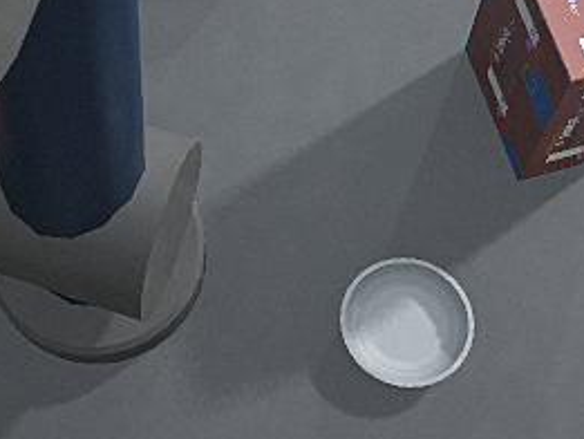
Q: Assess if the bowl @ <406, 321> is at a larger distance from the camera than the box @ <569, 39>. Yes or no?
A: Yes.
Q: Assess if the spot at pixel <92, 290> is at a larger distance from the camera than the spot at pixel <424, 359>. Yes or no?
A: No.
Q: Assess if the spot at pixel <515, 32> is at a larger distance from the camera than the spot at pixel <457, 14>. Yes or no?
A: No.
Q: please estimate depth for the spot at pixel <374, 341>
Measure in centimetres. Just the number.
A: 86.5
